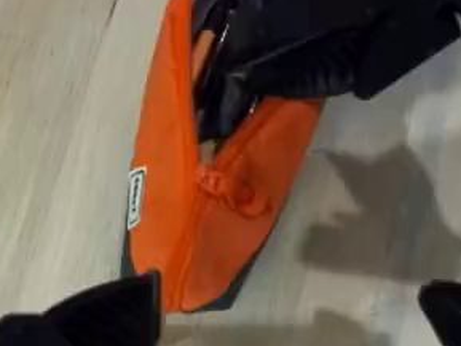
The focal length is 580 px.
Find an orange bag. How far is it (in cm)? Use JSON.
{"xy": [203, 206], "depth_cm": 30.8}
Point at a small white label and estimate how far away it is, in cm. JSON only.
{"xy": [136, 188], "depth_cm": 36.4}
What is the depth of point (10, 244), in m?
0.408
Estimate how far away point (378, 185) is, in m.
0.400
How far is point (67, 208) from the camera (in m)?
0.410
